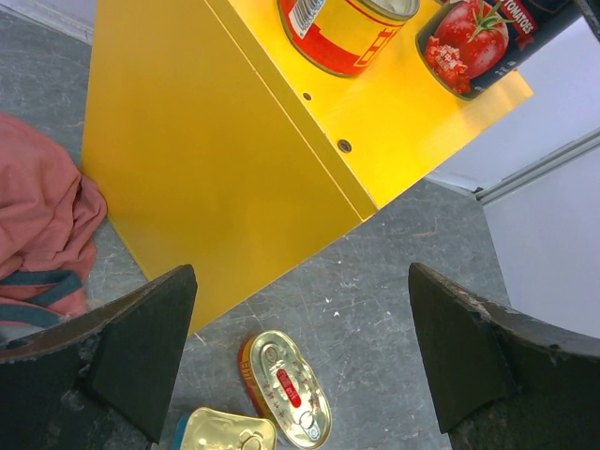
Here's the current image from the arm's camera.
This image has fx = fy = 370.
The rectangular gold tin located at [226, 430] and the oval gold tin located at [290, 389]: which is further from the camera?
(A) the oval gold tin
(B) the rectangular gold tin
Answer:
(A) the oval gold tin
What distance is the spot at pixel [367, 102] from the camera at?
(A) 42.6 centimeters
(B) 5.3 centimeters
(C) 21.3 centimeters
(D) 10.6 centimeters
Answer:
(C) 21.3 centimeters
Could you estimate how far the spot at pixel [215, 335] is from the camera?
(A) 26.6 centimeters
(B) 45.8 centimeters
Answer:
(B) 45.8 centimeters
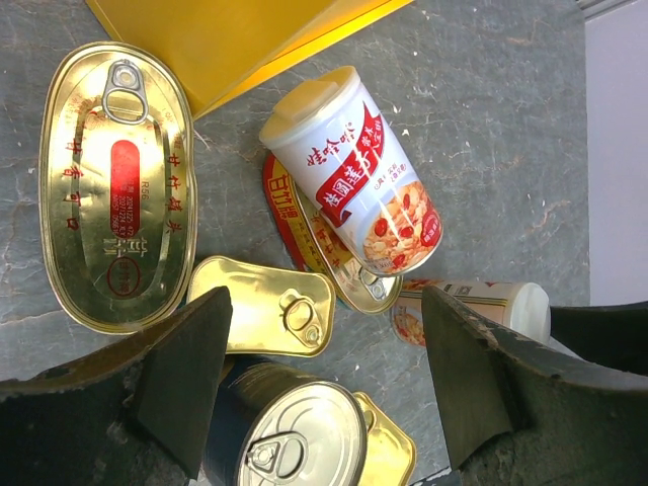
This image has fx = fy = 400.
The red-rimmed oval gold tin located at [299, 228] and the dark round can located at [294, 435]: which is further from the camera?
(A) the dark round can
(B) the red-rimmed oval gold tin
Answer:
(B) the red-rimmed oval gold tin
What distance is the spot at pixel [540, 446] from the camera at?
(A) 1.6 centimeters
(B) 6.5 centimeters
(C) 2.5 centimeters
(D) 4.1 centimeters
Answer:
(B) 6.5 centimeters
Could you estimate how far the rectangular gold tin located at [265, 307] is from the camera?
(A) 38.3 centimeters
(B) 24.0 centimeters
Answer:
(B) 24.0 centimeters
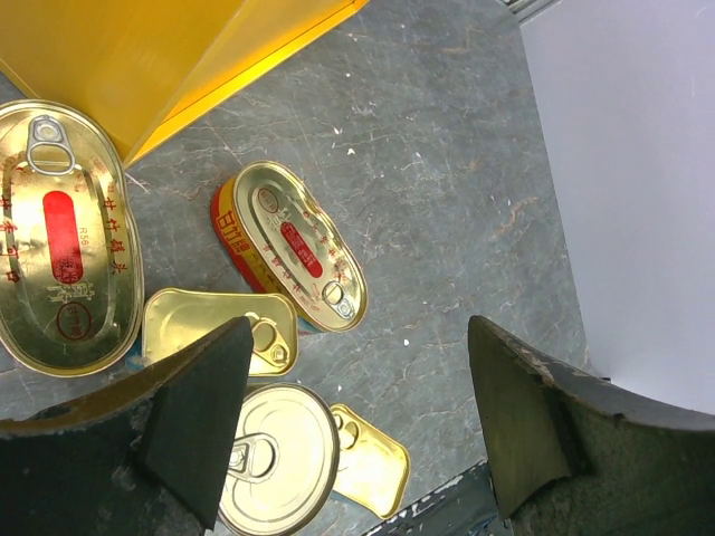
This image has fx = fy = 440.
The spot at pixel [223, 97] and the round can located at [280, 458]: which is further from the camera?
(A) the round can located at [280, 458]
(B) the spot at pixel [223, 97]
Answer:
(B) the spot at pixel [223, 97]
What distance is the spot at pixel [463, 131] from the camera at?
(A) 60.8 centimeters
(B) 37.9 centimeters
(C) 97.5 centimeters
(D) 23.7 centimeters
Answer:
(A) 60.8 centimeters
Could you estimate how far the big oval tin located at [67, 269] is from the camera?
(A) 22.7 centimeters
(B) 44.3 centimeters
Answer:
(A) 22.7 centimeters
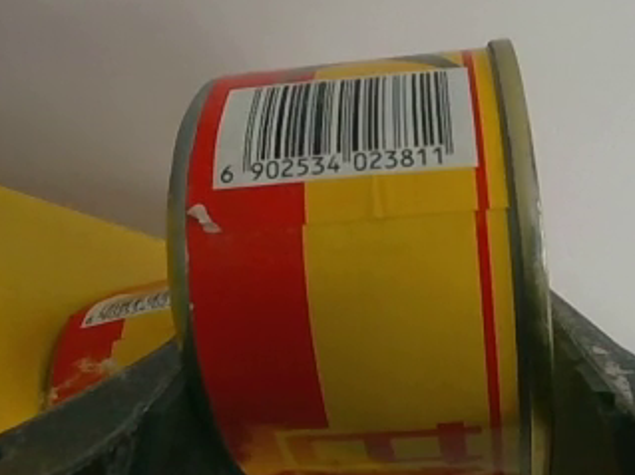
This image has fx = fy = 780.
The spot at pixel [122, 78] and the spot at pixel [28, 426]: which is further from the camera?
(A) the spot at pixel [122, 78]
(B) the spot at pixel [28, 426]
Answer:
(A) the spot at pixel [122, 78]
What distance is the oval gold tin located at [349, 287] from the camera at?
(A) 10.2 centimeters
(B) 2.7 centimeters
(C) 5.2 centimeters
Answer:
(A) 10.2 centimeters
Could you estimate how far the spot at pixel [122, 70] is from the camera?
(A) 35.0 centimeters
(B) 62.1 centimeters
Answer:
(A) 35.0 centimeters
